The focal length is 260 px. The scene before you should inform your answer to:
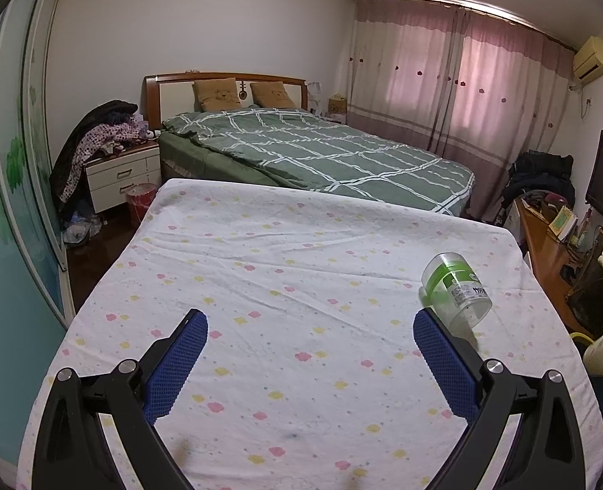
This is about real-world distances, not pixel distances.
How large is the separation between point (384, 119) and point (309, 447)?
3391 mm

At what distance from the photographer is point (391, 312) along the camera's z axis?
229 millimetres

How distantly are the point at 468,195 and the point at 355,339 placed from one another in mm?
1541

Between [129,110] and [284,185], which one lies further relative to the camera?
[129,110]

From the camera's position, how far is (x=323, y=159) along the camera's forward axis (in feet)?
4.15

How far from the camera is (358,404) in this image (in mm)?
153

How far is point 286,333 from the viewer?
0.651ft

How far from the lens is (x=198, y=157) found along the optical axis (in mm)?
1312

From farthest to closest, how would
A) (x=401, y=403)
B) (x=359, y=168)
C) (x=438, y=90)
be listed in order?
(x=438, y=90) > (x=359, y=168) > (x=401, y=403)

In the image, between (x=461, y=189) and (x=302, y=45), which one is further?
(x=302, y=45)

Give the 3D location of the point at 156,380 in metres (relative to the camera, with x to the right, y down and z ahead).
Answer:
(-0.045, 0.042, 0.062)

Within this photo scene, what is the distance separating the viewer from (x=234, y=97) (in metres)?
2.01

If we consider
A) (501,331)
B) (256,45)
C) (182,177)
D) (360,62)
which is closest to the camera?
(501,331)

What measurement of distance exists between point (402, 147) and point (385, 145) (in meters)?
0.18

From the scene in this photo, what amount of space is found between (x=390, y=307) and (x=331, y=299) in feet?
0.20

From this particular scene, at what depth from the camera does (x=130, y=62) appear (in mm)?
1296

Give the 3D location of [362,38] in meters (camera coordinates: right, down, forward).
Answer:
(0.804, -2.794, 2.545)

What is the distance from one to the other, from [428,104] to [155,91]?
287.0 centimetres

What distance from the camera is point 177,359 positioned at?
0.255ft

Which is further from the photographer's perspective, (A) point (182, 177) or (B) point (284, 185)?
(A) point (182, 177)

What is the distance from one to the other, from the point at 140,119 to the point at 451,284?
214.5 centimetres

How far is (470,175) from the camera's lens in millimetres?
1683

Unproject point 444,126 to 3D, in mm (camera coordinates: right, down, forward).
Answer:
(1647, -1378, 2395)
